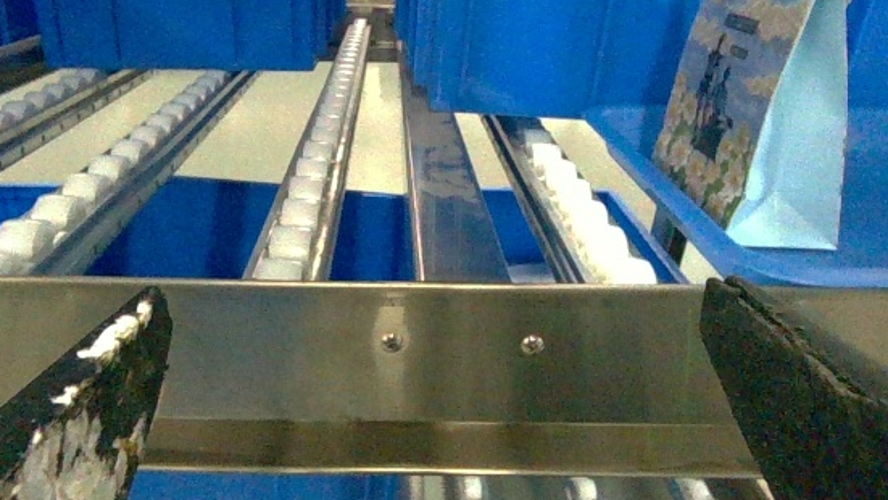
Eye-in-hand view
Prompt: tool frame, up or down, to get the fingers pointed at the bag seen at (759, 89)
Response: down

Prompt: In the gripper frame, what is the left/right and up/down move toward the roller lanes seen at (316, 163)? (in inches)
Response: left: 2.2 inches; down: 6.6 inches

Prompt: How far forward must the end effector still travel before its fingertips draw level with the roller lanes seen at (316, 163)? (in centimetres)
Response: about 31.9 centimetres

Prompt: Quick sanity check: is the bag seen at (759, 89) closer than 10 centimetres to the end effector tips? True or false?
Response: false

